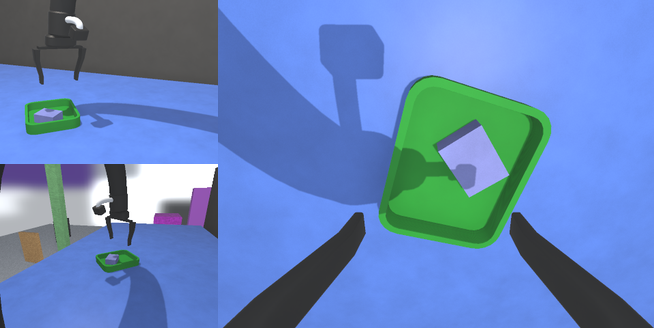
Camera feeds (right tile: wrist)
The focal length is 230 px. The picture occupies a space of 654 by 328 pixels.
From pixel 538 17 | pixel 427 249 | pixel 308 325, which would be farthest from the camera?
pixel 308 325

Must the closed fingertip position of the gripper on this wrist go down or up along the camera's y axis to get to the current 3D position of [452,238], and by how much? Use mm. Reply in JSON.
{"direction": "down", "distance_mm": 41}

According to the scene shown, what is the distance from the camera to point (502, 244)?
27.3cm

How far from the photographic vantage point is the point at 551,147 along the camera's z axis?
22.5 centimetres

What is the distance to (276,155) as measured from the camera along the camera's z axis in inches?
8.35

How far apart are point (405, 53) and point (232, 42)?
0.428 ft

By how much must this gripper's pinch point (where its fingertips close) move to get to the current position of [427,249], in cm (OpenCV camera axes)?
(-1.1, 6.5, 13.4)

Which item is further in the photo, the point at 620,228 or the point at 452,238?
the point at 620,228

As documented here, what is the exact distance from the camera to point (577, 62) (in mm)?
194

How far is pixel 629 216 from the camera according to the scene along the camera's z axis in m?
0.266

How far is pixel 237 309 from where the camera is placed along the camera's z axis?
29.2 centimetres

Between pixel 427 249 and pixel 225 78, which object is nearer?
pixel 225 78

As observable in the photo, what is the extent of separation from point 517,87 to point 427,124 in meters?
0.084

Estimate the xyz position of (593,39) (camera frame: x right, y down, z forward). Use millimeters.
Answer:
(128, -102, 187)

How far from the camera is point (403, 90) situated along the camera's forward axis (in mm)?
195

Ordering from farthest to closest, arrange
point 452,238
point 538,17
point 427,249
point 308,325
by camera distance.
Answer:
1. point 308,325
2. point 427,249
3. point 452,238
4. point 538,17

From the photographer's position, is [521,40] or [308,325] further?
[308,325]

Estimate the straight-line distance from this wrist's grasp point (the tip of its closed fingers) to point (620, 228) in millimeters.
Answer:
262

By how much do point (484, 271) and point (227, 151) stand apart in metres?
0.301

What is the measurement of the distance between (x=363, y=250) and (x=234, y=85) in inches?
7.78

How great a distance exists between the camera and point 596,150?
0.229m

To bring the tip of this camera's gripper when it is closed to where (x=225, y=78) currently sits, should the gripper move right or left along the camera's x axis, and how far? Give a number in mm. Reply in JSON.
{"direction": "left", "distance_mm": 169}

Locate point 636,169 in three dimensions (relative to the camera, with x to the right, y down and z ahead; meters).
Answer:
(0.211, 0.005, 0.240)

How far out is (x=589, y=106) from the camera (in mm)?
210

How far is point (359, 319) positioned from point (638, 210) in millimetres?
377

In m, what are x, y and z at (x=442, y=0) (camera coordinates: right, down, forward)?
(0.005, -0.121, 0.171)

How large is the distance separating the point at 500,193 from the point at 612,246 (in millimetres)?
173
